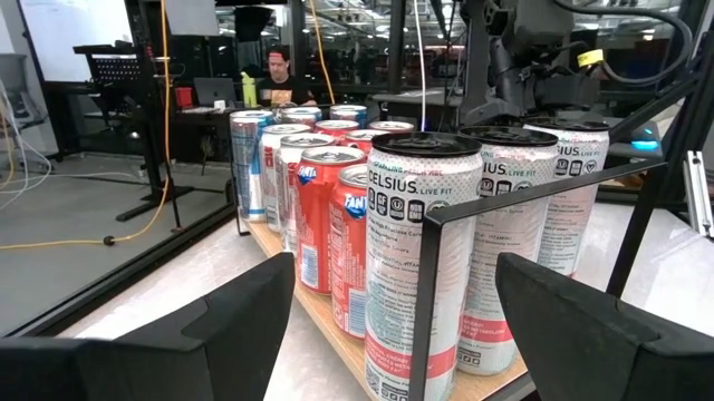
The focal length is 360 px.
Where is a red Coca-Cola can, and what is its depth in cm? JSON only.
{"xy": [326, 159], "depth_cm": 28.5}
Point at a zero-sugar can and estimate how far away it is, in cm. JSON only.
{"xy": [348, 202], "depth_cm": 22.9}
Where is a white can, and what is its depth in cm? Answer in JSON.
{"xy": [584, 144], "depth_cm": 23.1}
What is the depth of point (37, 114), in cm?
316.0
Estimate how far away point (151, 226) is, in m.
2.43
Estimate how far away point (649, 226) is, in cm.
57.7
